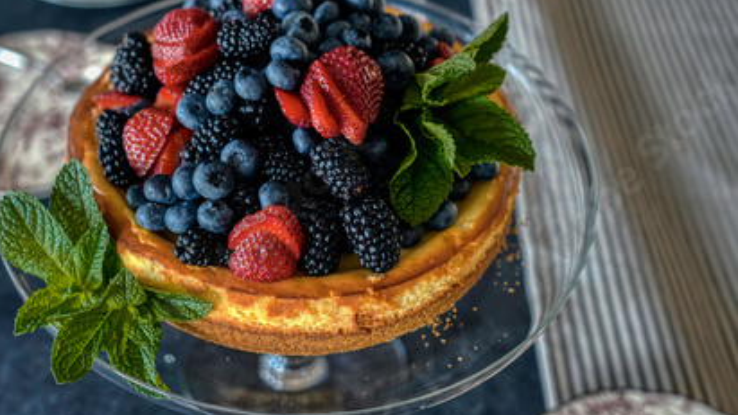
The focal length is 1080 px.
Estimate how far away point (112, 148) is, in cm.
52.3
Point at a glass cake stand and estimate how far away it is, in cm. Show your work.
Pixel: (394, 369)
Edges: (22, 293), (582, 266)
Apparent span = sqrt((582 - 22)^2 + (293 - 266)^2) = 561 px
Physical span: about 29.1 cm
Depth = focal length * physical span / apparent span = 1080 * 29.1 / 561 = 56.0 cm
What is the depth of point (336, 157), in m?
0.482
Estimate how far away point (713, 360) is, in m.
0.616
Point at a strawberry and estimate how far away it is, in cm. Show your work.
Pixel: (343, 92)
Edges: (342, 133), (345, 45)
Apparent span = sqrt((345 - 342)^2 + (133 - 45)^2) = 88 px
Physical span: about 4.1 cm
Depth = focal length * physical span / apparent span = 1080 * 4.1 / 88 = 50.3 cm
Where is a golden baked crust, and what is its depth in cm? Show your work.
Pixel: (309, 297)
Edges: (119, 250), (471, 286)
Apparent span = sqrt((471 - 119)^2 + (286 - 250)^2) = 354 px
Physical span: about 17.0 cm
Depth = focal length * physical span / apparent span = 1080 * 17.0 / 354 = 51.9 cm
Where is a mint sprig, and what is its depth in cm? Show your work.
Pixel: (85, 282)
Edges: (20, 193), (162, 388)
Apparent span = sqrt((162 - 20)^2 + (388 - 193)^2) = 241 px
Physical span: about 11.2 cm
Depth = focal length * physical span / apparent span = 1080 * 11.2 / 241 = 50.2 cm
